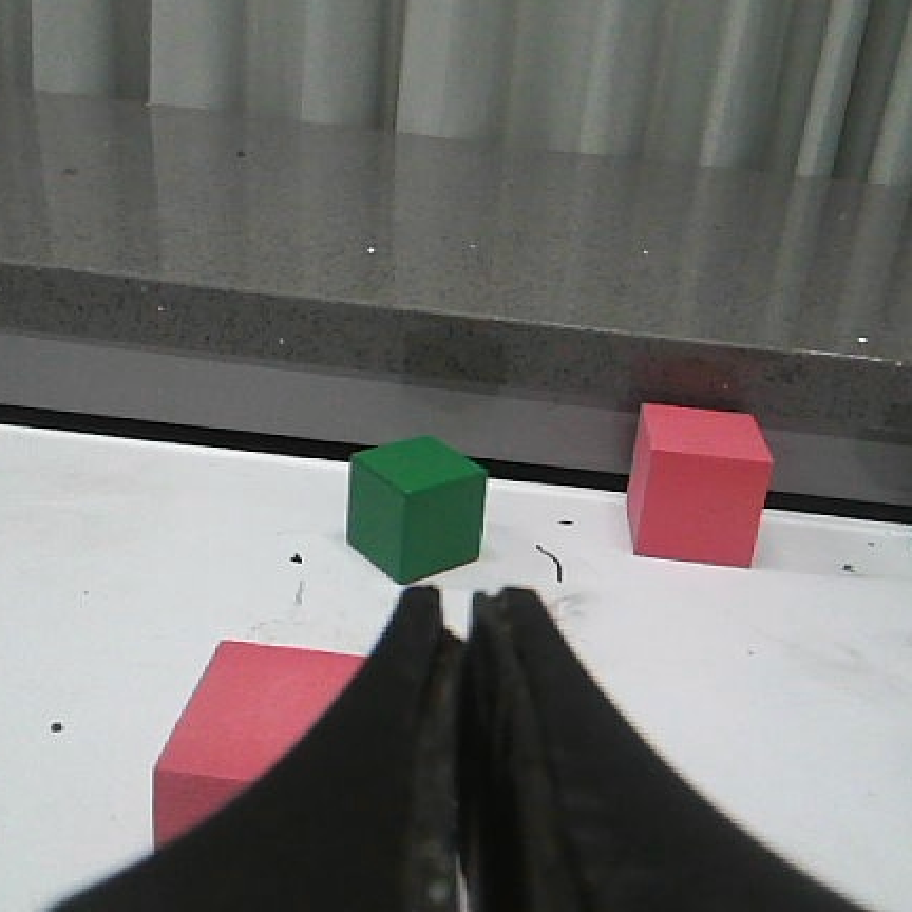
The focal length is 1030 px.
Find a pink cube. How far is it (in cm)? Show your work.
Pixel: (243, 733)
Opposite edges: (152, 812), (299, 646)
Apparent size = √((299 − 152)² + (812 − 646)²) = 222 px
Physical size ≈ 6.3 cm
Depth = focal length × physical size / apparent size = 1030 × 6.3 / 222 = 29.2 cm
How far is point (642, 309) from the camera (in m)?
0.595
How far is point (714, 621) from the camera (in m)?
0.477
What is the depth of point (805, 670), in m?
0.449
